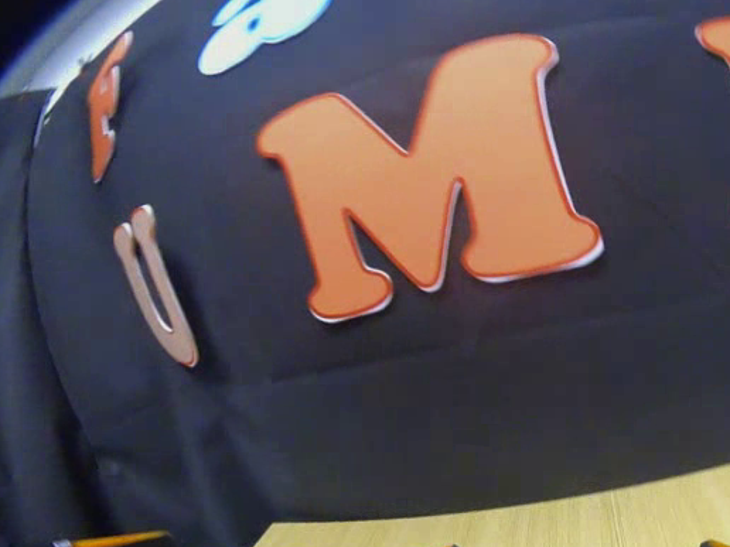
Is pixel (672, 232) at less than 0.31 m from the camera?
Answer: no
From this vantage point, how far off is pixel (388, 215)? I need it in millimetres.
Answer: 514
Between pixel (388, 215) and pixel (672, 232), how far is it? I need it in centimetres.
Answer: 31
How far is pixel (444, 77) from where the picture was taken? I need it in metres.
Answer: 0.46
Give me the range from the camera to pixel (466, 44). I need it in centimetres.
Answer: 44
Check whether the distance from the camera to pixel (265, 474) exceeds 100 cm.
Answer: no
